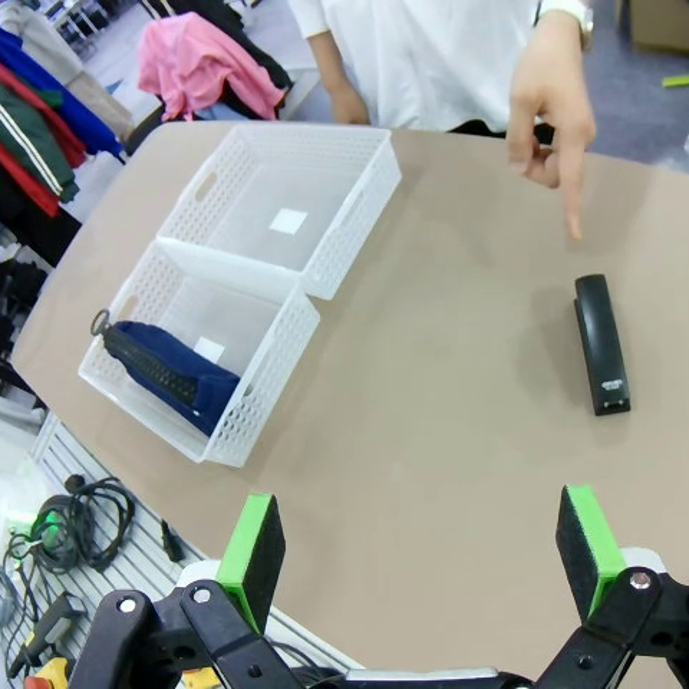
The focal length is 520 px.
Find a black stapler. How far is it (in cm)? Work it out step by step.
Pixel: (607, 379)
Edges: (589, 276), (614, 412)
Apparent size = √((614 − 589)² + (412 − 276)²) = 138 px
True size ≈ 11.9 cm
Depth = focal length × true size ÷ apparent size = 520 × 11.9 ÷ 138 = 44.8 cm
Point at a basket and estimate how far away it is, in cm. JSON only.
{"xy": [289, 197], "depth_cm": 69.4}
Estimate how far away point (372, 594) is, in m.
0.44
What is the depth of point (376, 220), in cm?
62.1
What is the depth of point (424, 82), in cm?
68.4
